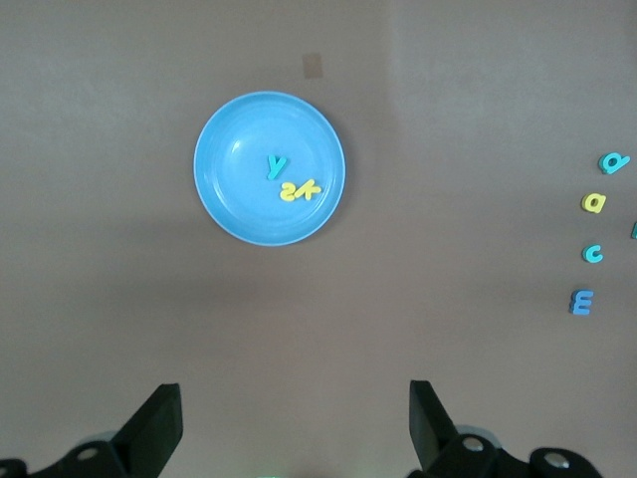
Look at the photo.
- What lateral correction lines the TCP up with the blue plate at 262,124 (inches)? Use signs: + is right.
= -3
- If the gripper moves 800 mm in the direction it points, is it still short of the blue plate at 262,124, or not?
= no
